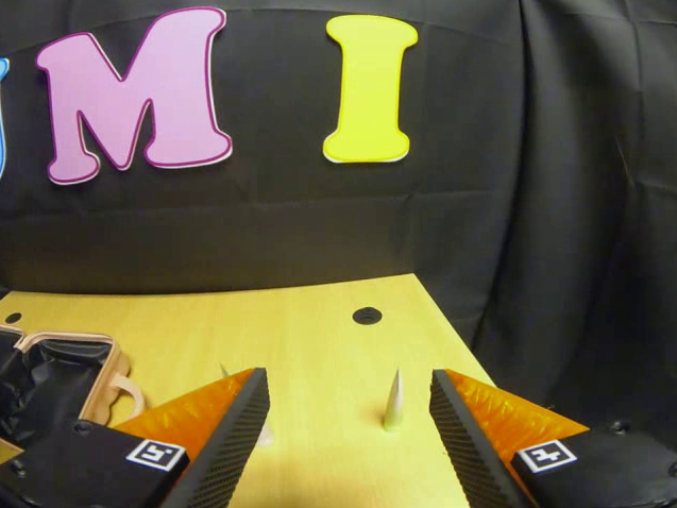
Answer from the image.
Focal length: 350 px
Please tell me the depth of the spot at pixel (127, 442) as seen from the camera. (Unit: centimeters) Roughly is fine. Roughly 7 centimeters.
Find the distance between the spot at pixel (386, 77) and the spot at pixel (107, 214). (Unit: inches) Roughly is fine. Roughly 23 inches.
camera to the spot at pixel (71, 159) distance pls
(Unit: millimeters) Roughly 438 millimeters.
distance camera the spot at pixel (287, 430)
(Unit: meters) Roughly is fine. Roughly 0.39 meters.
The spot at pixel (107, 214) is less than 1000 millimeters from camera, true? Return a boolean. True
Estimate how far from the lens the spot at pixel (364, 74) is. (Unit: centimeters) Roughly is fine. Roughly 51 centimeters.
